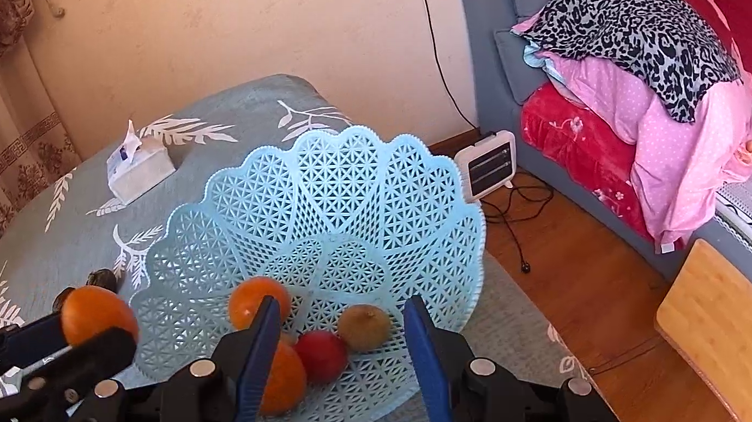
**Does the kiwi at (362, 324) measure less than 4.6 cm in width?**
Yes

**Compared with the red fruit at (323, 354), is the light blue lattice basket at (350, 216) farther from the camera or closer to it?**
Farther

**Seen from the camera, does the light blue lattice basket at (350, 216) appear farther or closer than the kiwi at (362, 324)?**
Farther

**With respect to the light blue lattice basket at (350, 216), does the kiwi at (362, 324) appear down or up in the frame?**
Down

